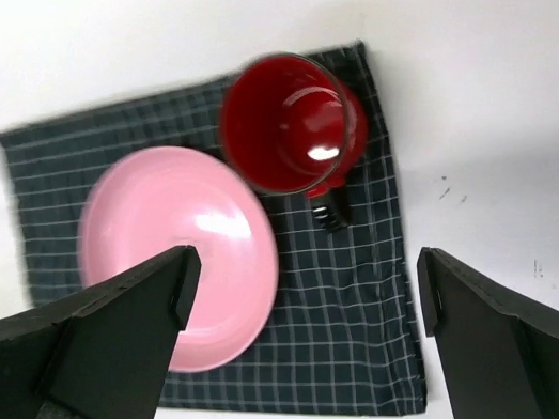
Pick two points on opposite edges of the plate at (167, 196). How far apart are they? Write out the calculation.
True size ≈ 19.7 cm
Opposite edges: (105, 174), (261, 328)
Size in pixels = sqrt((261 - 105)^2 + (328 - 174)^2) = 219 px
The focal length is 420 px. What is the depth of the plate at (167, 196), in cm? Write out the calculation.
Distance from the camera = focal length * true size / size in pixels = 420 * 19.7 / 219 = 37.8 cm
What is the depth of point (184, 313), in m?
0.144
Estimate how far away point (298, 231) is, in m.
0.347
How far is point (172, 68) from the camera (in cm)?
37.1
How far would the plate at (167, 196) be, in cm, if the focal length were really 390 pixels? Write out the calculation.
Distance from the camera = focal length * true size / size in pixels = 390 * 19.7 / 219 = 35.1 cm
